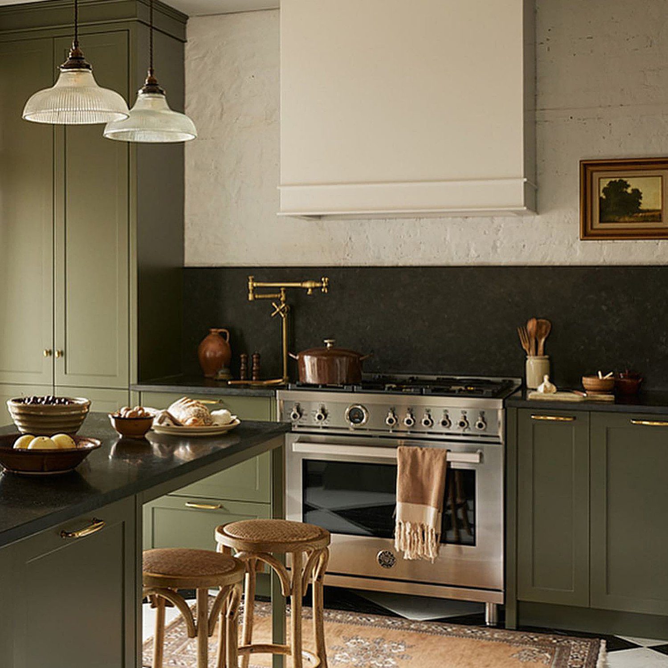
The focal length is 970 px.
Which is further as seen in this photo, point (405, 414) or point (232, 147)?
point (232, 147)

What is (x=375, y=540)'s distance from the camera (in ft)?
14.3

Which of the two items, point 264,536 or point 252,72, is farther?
point 252,72

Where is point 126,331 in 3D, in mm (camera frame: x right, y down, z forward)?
(-1030, -10, 4840)

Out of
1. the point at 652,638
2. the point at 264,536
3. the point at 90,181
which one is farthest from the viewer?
the point at 90,181

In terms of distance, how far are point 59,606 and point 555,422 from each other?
241 centimetres

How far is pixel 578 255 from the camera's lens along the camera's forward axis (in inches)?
185

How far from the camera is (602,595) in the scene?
4.07m

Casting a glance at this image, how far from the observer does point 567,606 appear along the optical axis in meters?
4.19

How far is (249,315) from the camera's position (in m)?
5.25

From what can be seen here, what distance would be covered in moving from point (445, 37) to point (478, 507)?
2.08 m

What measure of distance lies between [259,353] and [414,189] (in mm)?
1341

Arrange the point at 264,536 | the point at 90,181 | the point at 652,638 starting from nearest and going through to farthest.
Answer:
the point at 264,536 < the point at 652,638 < the point at 90,181

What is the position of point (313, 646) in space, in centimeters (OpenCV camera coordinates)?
(-8, 127, 395)

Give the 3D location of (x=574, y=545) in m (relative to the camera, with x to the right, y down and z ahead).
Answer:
(1.01, 0.89, 4.09)

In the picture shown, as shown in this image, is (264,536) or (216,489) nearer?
(264,536)

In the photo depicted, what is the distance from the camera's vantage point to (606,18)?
461cm

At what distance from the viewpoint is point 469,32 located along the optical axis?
431 centimetres

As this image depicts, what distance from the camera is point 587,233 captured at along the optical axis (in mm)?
4656

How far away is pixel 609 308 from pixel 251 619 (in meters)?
2.33

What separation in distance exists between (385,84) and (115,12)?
4.72 feet

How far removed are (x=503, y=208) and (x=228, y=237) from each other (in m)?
1.64

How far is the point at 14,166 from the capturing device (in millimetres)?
5012
